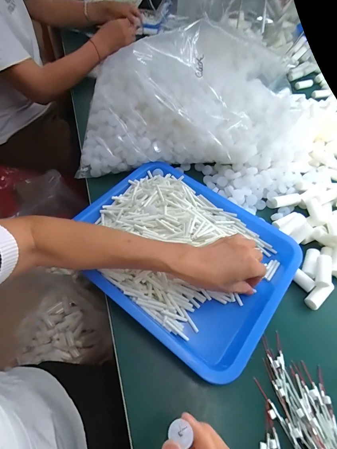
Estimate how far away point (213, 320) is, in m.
0.407
